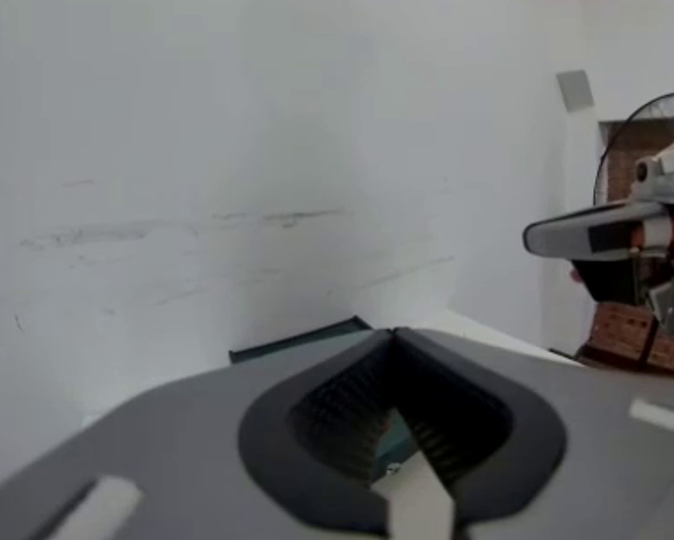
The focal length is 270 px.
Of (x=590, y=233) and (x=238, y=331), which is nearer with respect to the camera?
(x=590, y=233)

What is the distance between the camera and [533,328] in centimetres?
109.0

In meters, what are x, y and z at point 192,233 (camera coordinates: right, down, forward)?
(-0.207, -0.045, 0.369)

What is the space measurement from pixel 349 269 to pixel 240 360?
0.243 meters

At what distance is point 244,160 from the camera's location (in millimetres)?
371

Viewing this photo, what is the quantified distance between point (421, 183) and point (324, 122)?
0.257 metres

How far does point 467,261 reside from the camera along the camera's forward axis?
69.6cm

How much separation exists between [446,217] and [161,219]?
0.576 m

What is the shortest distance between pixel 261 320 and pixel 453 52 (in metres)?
0.738

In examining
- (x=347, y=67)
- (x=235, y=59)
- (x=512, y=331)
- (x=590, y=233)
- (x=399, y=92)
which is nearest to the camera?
(x=590, y=233)

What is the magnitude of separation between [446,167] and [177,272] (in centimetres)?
57.9

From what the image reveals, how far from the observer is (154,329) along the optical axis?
0.380 metres

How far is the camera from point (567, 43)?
702 mm

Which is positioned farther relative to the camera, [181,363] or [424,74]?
[424,74]

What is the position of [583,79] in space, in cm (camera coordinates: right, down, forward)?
(111.9, -81.3, 70.8)

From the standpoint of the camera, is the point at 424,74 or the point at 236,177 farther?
the point at 424,74

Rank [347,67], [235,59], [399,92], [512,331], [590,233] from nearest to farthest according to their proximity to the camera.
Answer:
[590,233]
[235,59]
[347,67]
[399,92]
[512,331]

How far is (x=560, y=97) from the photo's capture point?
842mm

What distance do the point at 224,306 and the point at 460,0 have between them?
919 mm

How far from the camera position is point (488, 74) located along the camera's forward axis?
22.27 inches

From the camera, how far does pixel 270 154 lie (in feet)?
1.266

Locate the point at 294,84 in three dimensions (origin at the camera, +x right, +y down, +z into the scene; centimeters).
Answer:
(-7.8, -28.7, 36.4)

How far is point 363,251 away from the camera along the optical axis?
520 millimetres
